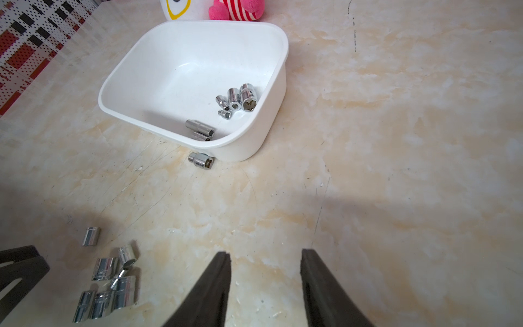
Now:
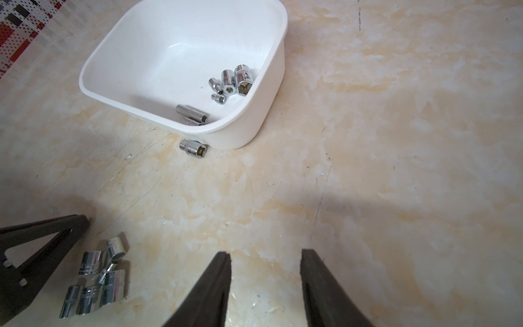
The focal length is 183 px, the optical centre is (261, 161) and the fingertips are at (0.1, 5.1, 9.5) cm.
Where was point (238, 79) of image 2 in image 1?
[243, 96]
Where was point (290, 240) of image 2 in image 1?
[292, 248]
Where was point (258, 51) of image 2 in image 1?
[261, 71]
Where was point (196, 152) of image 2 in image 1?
[203, 164]
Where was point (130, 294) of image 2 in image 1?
[140, 299]
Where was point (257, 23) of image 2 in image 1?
[260, 47]
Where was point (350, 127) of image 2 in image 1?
[348, 141]
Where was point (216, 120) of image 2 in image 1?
[223, 134]
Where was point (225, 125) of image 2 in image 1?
[232, 140]
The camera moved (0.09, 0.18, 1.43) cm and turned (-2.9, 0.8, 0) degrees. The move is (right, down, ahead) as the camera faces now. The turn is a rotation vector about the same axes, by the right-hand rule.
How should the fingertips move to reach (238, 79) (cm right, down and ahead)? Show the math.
Match in image 1: (243, 96)
Lens distortion: small
With the camera's turn undone = (243, 96) rotated by (2.9, -0.8, 0) degrees = (240, 85)
Disparity in y = 85 - 79 = 6 px, too small to triangulate
Depth ≈ 22.4 cm
Right of the camera ≈ -2.9 cm
Down from the camera ≈ -9.4 cm
Offset = (right, down, depth) - fingertips = (-2.9, -9.4, 22.4) - (0.1, 5.1, 9.5) = (-3.0, -14.5, 12.9) cm
Between the fingers? no
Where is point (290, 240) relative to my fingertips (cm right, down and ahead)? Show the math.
Match in image 1: (292, 248)
Lens distortion: small
With the camera's turn undone = (292, 248) rotated by (2.9, -0.8, 0) degrees = (289, 237)
Disparity in y = 237 - 240 = -3 px, too small to triangulate
Depth ≈ 17.0 cm
Right of the camera ≈ 2.6 cm
Down from the camera ≈ 6.8 cm
Offset = (right, down, depth) - fingertips = (2.6, 6.8, 17.0) - (0.1, 5.1, 9.5) = (2.5, 1.7, 7.5) cm
Between the fingers? no
